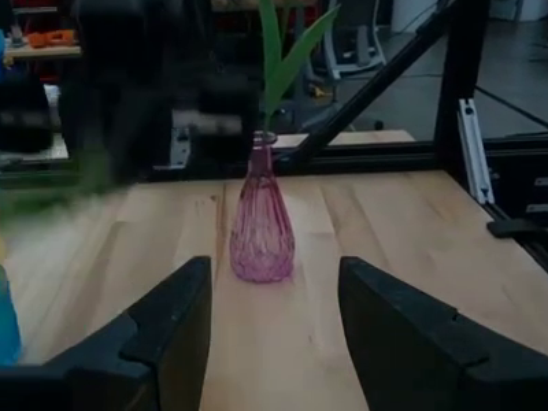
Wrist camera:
> Using the usual image convention with the origin at the top-left corner, which has a smaller row index: the pink vase or the leaf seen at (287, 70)?
The leaf.
> Ranked by vertical place in the image, with rank 1 nearest the top edge, which of the leaf or the pink vase has the higher-numbered rank?
The pink vase.
